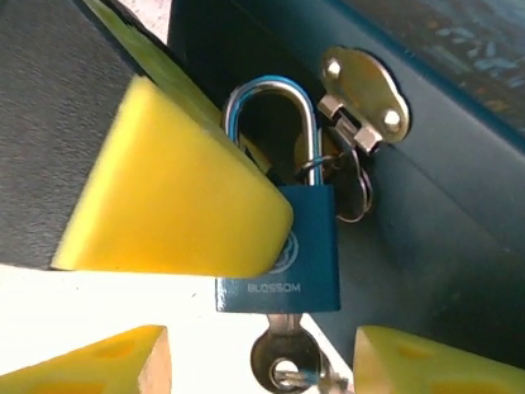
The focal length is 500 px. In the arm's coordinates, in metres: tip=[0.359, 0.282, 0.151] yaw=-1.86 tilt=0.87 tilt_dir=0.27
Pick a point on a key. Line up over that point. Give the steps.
Key: at (285, 359)
Going straight down, the gripper lands at: (290, 344)
Error right in the image ≈ -0.001 m
Error up in the image ≈ -0.002 m
Image right, in the arm's axes = (cos(yaw), sin(yaw)) = (cos(-1.86), sin(-1.86)) = (-0.285, -0.958)
Image up, in the arm's axes = (-sin(yaw), cos(yaw)) = (0.958, -0.285)
Move = error right × image right + error up × image up = -0.001 × (-0.285, -0.958) + (-0.002) × (0.958, -0.285) = (-0.002, 0.002) m
New position = tip + move = (0.359, 0.282) + (-0.002, 0.002) = (0.357, 0.284) m
Length of the move = √((-0.002)² + 0.002²) = 0.003 m
Lined up already (within 0.02 m)? 0.003 < 0.02, so yes
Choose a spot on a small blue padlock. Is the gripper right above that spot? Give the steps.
Small blue padlock: at (286, 255)
Going straight down, the gripper lands at: (290, 344)
Error right in the image ≈ 0.002 m
Error up in the image ≈ 0.018 m
Image right, in the arm's axes = (cos(yaw), sin(yaw)) = (cos(-1.86), sin(-1.86)) = (-0.285, -0.958)
Image up, in the arm's axes = (-sin(yaw), cos(yaw)) = (0.958, -0.285)
Move = error right × image right + error up × image up = 0.002 × (-0.285, -0.958) + 0.018 × (0.958, -0.285) = (0.017, -0.007) m
New position = tip + move = (0.359, 0.282) + (0.017, -0.007) = (0.376, 0.275) m
Length of the move = √(0.017² + (-0.007)²) = 0.018 m
Lined up (within 0.02 m)? 0.018 < 0.02, so yes
